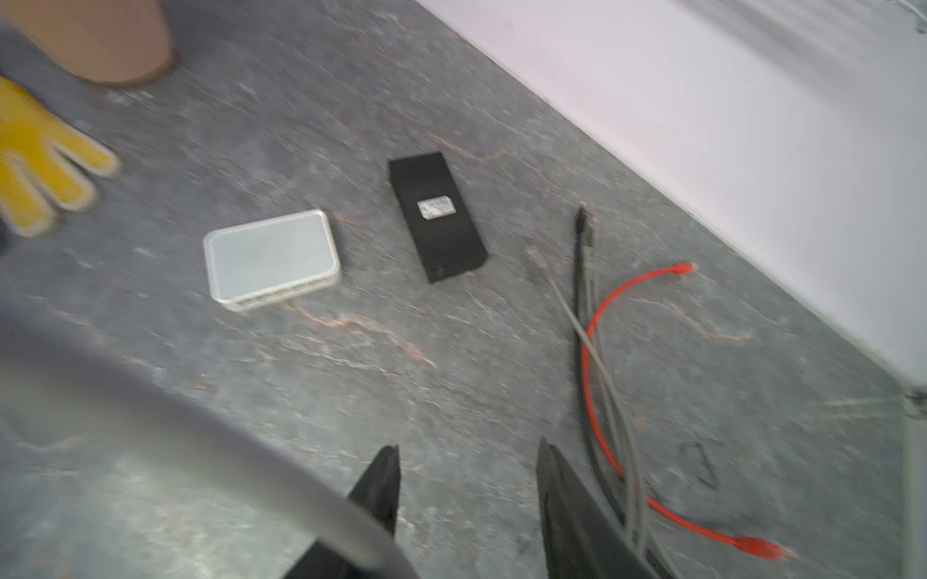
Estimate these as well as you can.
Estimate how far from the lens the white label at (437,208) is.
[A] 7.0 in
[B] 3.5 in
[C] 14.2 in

C

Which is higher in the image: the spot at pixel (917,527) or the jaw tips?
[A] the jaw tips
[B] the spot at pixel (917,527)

A

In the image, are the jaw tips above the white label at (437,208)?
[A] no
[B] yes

A

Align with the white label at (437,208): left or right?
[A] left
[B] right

A

